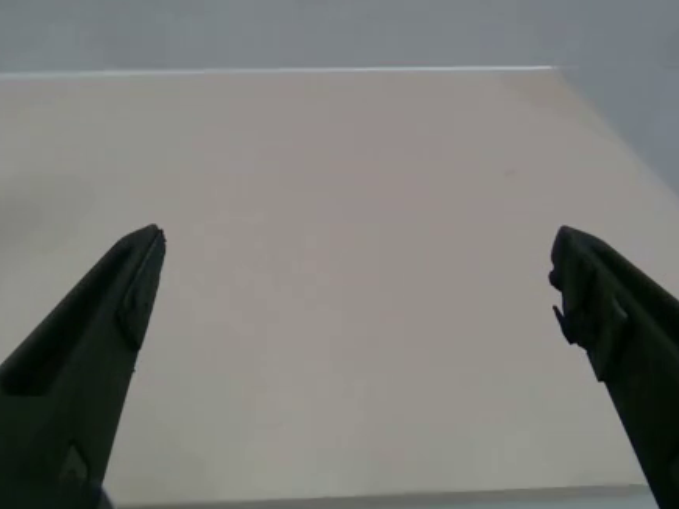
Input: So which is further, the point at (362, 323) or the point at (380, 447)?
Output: The point at (362, 323)
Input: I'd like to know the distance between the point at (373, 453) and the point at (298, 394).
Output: ~6.0 cm
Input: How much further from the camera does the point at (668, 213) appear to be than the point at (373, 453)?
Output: ~16.9 cm
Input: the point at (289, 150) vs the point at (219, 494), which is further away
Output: The point at (289, 150)
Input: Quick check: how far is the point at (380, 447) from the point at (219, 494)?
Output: ~9.7 cm
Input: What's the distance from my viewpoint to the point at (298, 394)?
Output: ~33.1 cm
